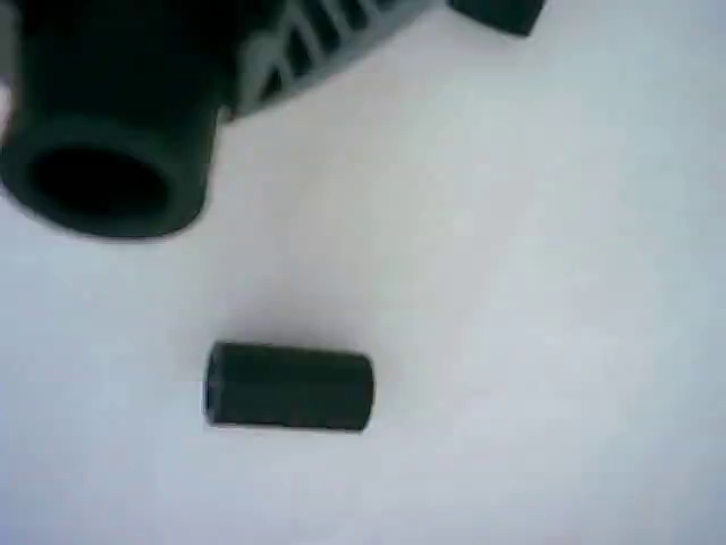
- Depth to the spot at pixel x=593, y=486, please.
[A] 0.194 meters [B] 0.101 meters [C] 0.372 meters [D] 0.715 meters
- A
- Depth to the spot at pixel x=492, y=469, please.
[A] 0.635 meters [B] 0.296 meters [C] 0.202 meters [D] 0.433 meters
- C
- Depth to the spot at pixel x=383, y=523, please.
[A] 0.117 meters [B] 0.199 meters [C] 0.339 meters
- B
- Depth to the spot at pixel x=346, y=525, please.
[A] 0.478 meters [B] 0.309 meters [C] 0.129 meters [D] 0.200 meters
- D
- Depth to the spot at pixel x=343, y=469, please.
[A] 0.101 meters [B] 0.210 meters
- B
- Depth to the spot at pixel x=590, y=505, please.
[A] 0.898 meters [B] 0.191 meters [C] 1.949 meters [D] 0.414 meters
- B
